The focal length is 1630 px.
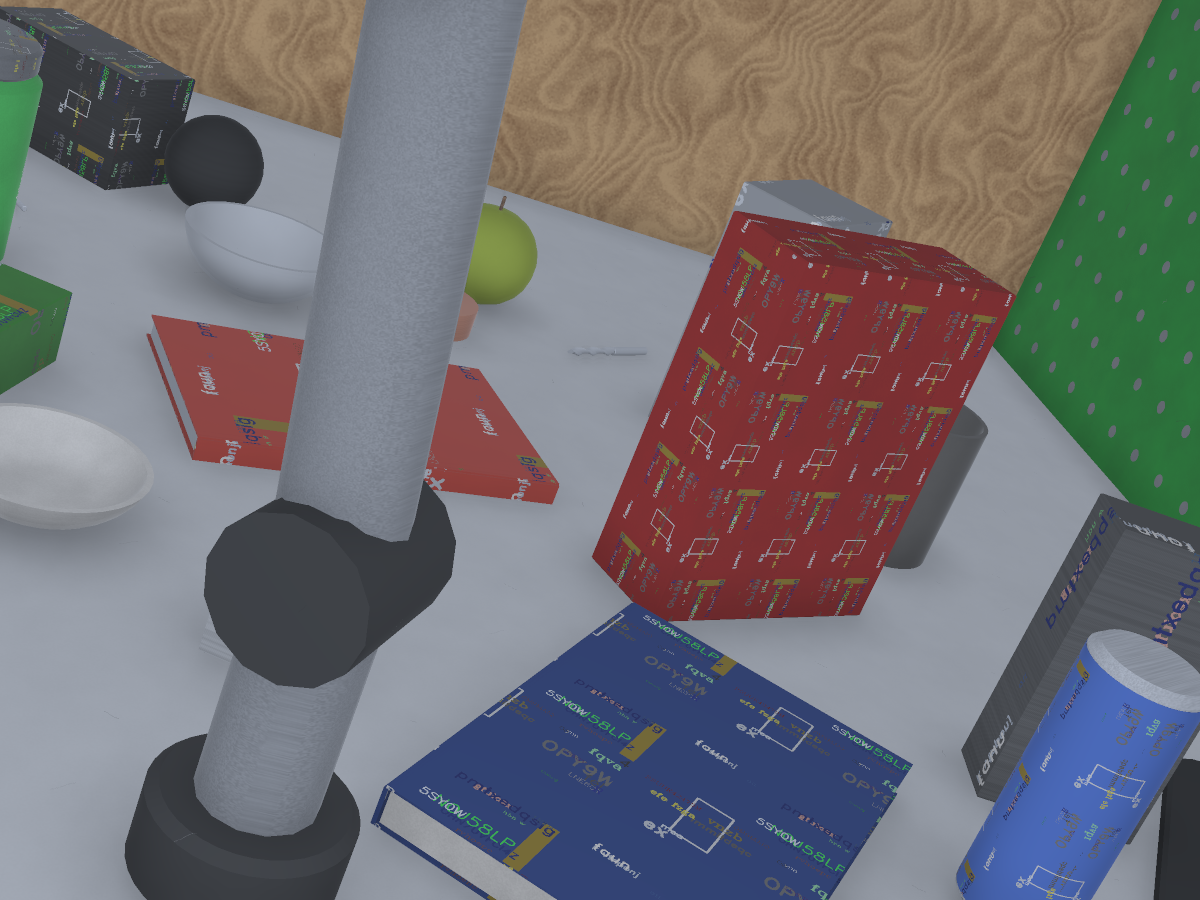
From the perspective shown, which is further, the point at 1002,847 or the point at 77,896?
the point at 1002,847

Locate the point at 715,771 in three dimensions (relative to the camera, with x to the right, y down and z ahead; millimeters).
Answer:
(49, 136, 692)

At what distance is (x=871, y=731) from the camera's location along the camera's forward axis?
81.1 centimetres

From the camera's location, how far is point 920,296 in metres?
0.807

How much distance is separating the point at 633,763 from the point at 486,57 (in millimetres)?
335

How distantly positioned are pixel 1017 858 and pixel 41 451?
1.533 feet

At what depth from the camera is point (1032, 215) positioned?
4.993ft

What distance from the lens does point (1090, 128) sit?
1491 mm

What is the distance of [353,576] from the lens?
475 millimetres

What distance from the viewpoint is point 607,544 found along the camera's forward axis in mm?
859

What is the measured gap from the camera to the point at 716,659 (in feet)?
2.560

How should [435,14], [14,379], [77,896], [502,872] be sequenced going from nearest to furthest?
[435,14] < [77,896] < [502,872] < [14,379]

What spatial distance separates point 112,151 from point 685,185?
1.819 ft

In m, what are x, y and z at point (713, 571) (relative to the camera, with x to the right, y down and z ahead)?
(0.058, 0.062, 0.834)

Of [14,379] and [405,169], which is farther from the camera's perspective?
[14,379]

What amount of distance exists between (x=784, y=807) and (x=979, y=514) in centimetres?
50.5

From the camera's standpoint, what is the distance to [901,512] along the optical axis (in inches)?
35.20
